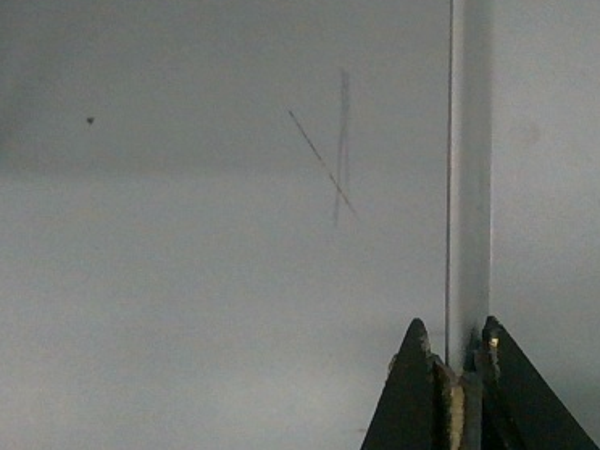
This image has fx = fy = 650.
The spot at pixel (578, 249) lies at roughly 11cm from the camera.
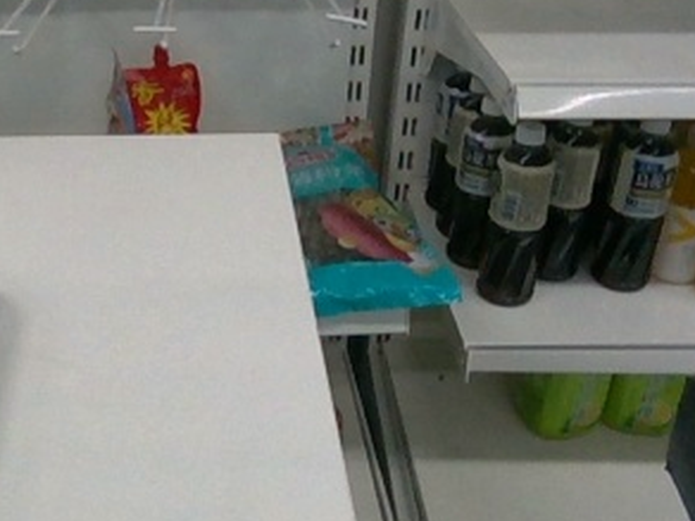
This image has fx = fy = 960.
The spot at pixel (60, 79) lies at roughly 110cm from the camera.
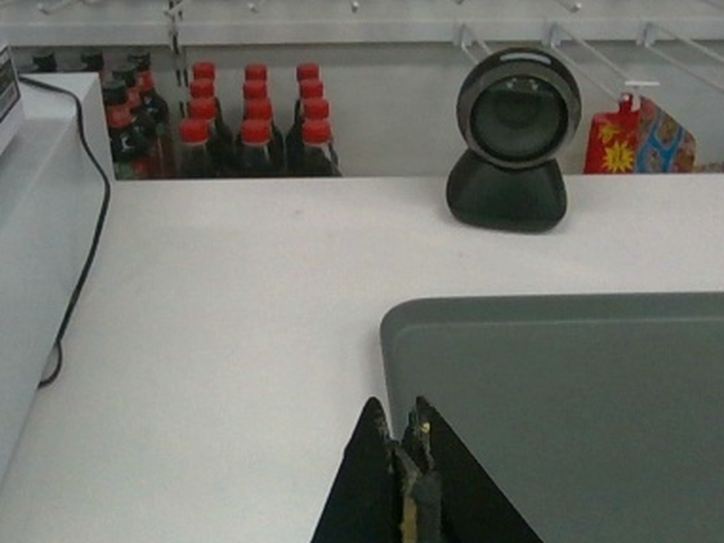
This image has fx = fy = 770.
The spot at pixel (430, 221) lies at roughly 61cm from the camera.
